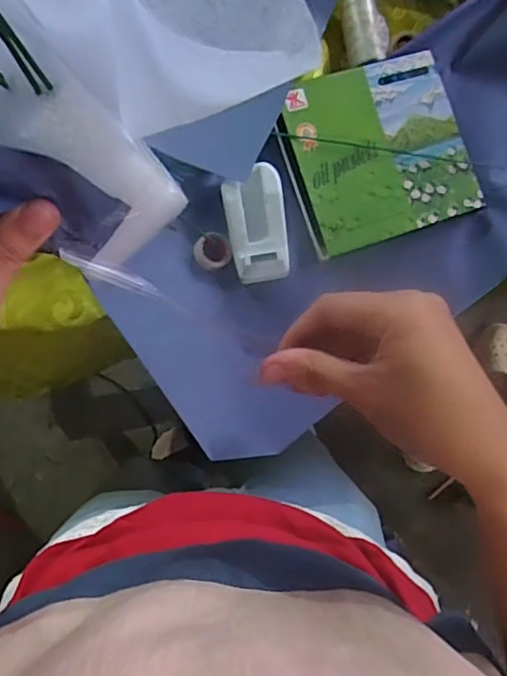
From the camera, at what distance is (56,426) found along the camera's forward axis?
3.968ft

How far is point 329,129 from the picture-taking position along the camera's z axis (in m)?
0.553

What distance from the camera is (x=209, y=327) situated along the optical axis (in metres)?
0.533

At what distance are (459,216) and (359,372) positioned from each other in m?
0.373

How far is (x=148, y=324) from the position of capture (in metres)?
0.510

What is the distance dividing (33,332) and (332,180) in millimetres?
319

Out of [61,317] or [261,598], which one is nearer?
[261,598]

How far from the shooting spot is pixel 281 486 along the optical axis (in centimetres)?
60.3

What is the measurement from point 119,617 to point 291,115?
1.500ft

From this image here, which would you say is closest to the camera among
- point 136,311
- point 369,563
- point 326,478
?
point 369,563

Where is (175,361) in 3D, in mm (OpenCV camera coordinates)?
(-70, 22, 512)

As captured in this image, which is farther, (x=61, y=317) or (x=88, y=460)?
(x=88, y=460)

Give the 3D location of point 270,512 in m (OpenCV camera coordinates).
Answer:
(0.014, 0.147, 0.479)

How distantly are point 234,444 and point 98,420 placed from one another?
79.9 cm

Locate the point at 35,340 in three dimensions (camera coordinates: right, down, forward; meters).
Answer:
(-0.209, 0.003, 0.550)

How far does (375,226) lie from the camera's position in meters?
0.559

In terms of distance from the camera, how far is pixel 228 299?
0.545 meters

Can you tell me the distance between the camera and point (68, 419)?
1.222 m

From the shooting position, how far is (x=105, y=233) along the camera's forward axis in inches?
9.75

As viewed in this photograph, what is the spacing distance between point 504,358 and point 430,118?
2.855ft

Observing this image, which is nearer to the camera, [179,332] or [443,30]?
[179,332]

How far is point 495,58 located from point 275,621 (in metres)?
0.589

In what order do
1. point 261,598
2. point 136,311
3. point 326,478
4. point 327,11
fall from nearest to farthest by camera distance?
point 261,598 → point 136,311 → point 327,11 → point 326,478
